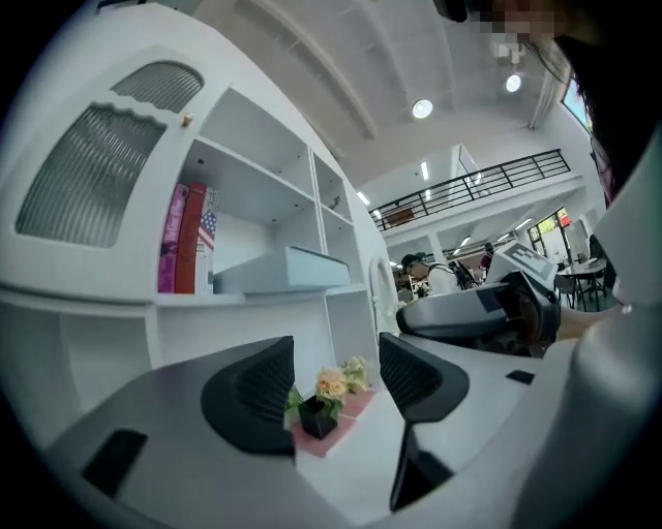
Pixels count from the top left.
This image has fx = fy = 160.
From the camera, how far is the flat pale box at column 286, row 270? Report lengths in cm. approximately 21.2 cm
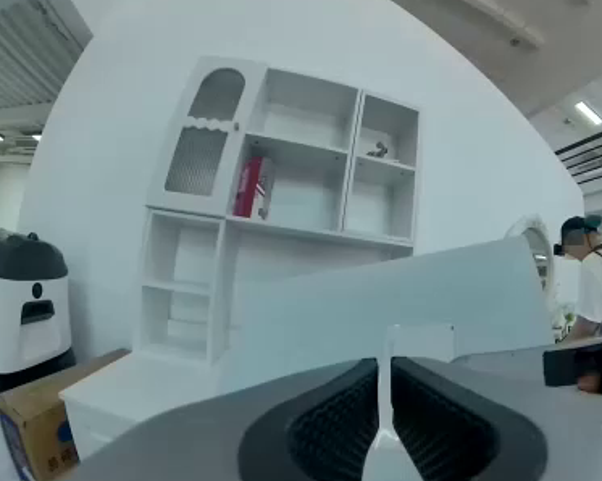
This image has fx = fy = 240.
From the camera, how far is the shelf at column 286, row 181? Report lengths in cm. approximately 112.2 cm
